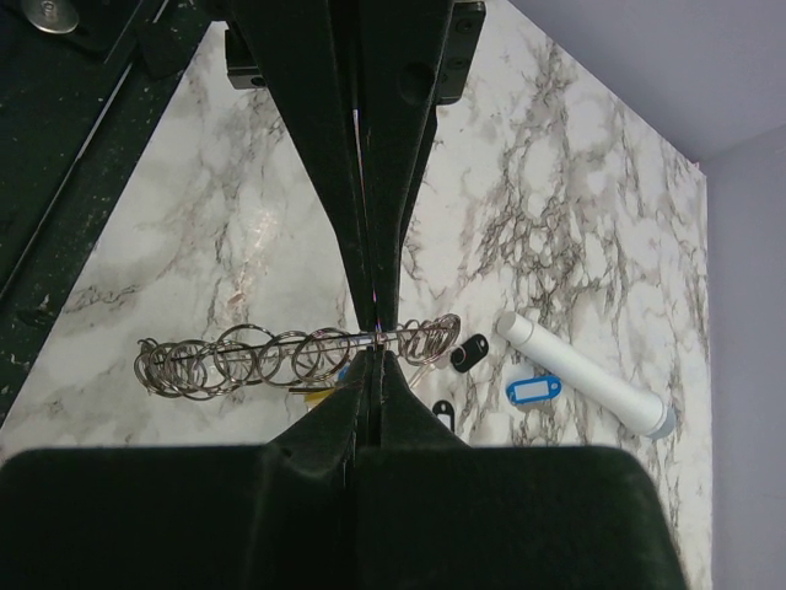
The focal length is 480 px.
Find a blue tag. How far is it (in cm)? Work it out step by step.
Position in the image: (542, 387)
Endpoints: (507, 394), (561, 385)
Size in the image = √((561 − 507)² + (394 − 385)²) = 55 px
True size ≈ 4.9 cm
Depth = focal length × true size ÷ size in the image = 480 × 4.9 ÷ 55 = 42.8 cm
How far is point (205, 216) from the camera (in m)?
0.334
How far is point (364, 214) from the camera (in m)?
0.132
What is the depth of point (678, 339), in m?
0.622
